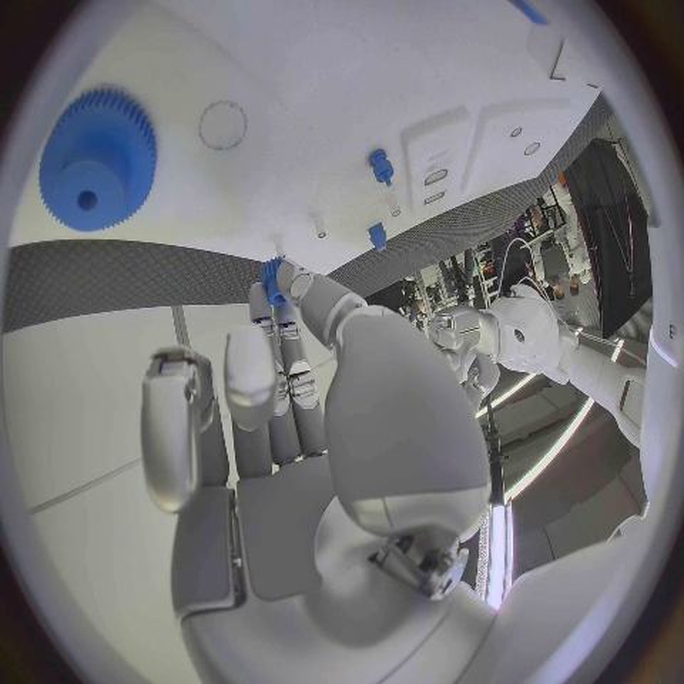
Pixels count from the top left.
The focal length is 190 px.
The surface at <411, 188> and the surface at <224, 164> differ in depth, and the closer of them is the surface at <224, 164>.
In camera coordinates, the surface at <334, 221> has a depth of 18.5 cm.
The depth of the surface at <191, 194> is 8.5 cm.
Between the surface at <301, 133> and the surface at <183, 232>, the one that lies farther from the camera is the surface at <183, 232>.
Seen from the camera, the surface at <460, 297> lies at a depth of 65.1 cm.
Straight-line distance, the surface at <411, 188> to the surface at <334, 221>: 8.2 cm.
